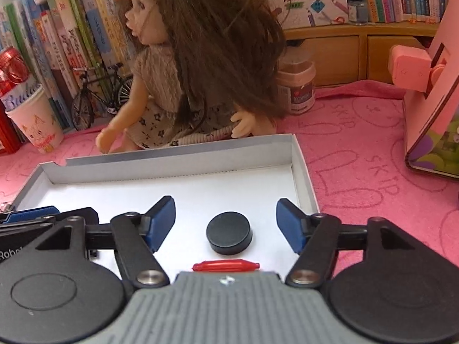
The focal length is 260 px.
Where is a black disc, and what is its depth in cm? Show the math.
Location: (228, 231)
Endpoints: (209, 242), (249, 224)
Span in the image = sqrt((249 - 209)^2 + (242 - 224)^2) = 44 px
Real span ≈ 3.2 cm
Depth = focal length * real span / span in the image = 260 * 3.2 / 44 = 18.9 cm
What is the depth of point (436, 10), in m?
0.30
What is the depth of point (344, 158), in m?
0.24
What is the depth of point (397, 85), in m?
0.20
